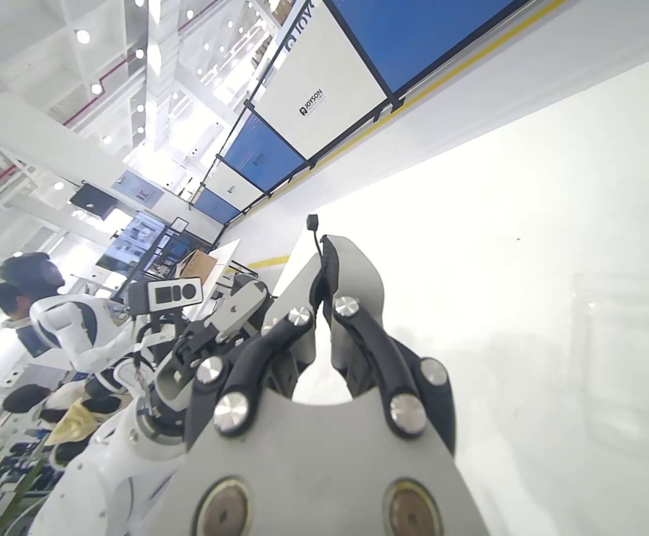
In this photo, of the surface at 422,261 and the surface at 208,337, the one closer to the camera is the surface at 208,337.
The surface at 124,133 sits 4.13 m from the camera.
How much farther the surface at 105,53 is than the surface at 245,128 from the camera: 0.79 m.
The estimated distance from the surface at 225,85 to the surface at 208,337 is 5.79 m.
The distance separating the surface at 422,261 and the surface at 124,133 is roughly 5.96 m.
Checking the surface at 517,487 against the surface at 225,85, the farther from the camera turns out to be the surface at 225,85.
